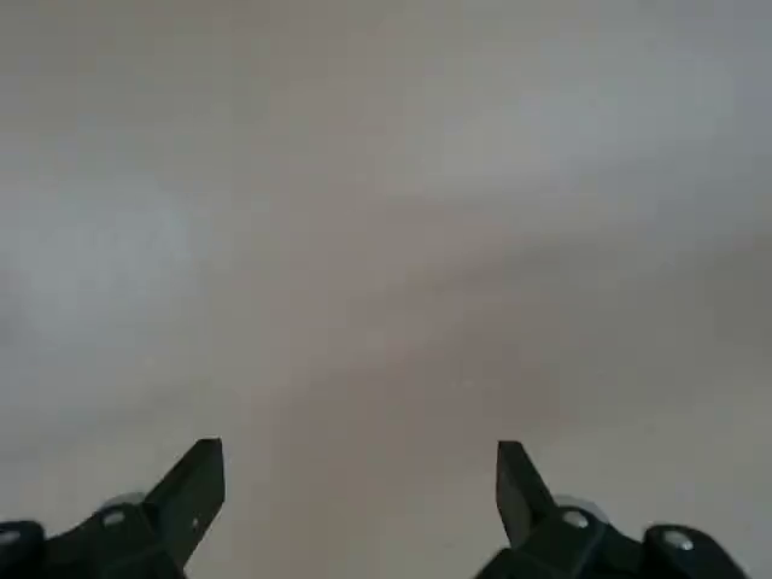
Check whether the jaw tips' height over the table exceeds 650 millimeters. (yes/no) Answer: no
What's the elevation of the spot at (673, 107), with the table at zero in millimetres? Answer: about 0 millimeters
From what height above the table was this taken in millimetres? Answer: about 486 millimeters
